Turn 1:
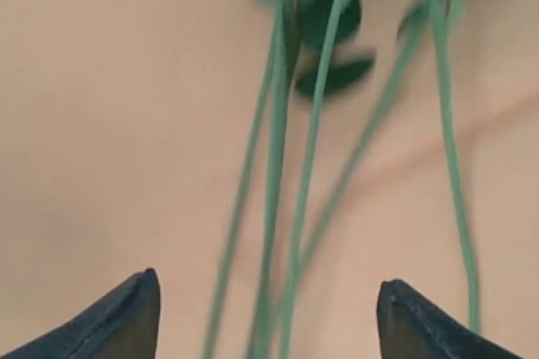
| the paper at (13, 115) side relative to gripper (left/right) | left |
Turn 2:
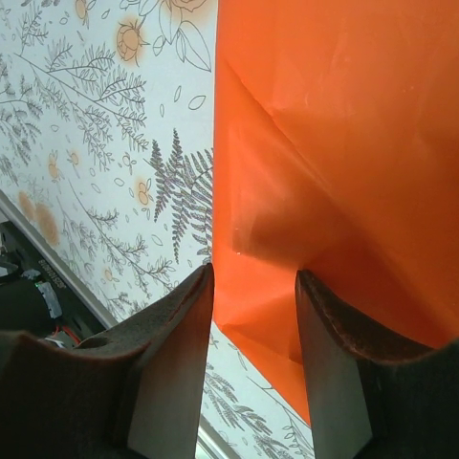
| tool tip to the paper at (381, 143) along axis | 0.7 inches |
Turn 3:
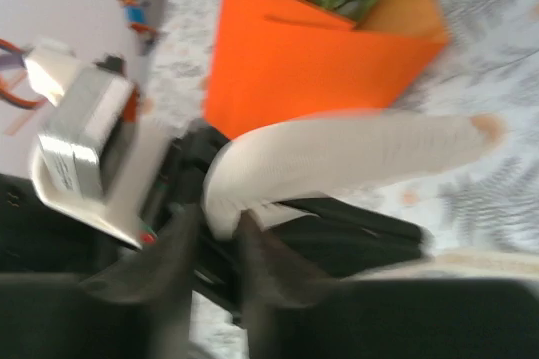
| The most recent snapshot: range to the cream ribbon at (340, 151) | 6.7 inches |
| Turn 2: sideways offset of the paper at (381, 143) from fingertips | right: 1.6 inches |
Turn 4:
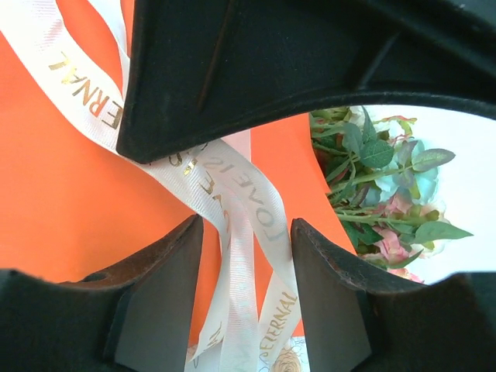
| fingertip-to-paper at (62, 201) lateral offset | left: 3.1 inches |
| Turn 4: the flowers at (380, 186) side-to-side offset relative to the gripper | right: 5.2 inches |
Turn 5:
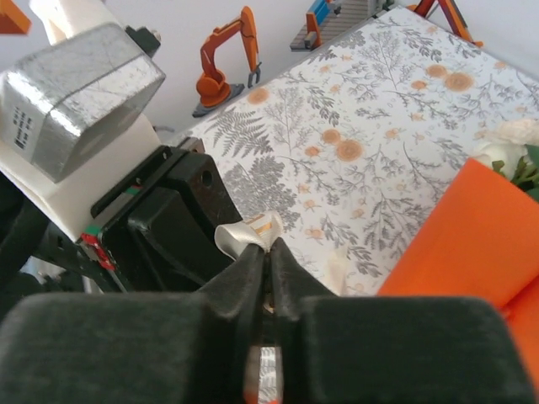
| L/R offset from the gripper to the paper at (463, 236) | right: 7.0 inches |
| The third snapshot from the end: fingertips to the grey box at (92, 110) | 2.4 inches |
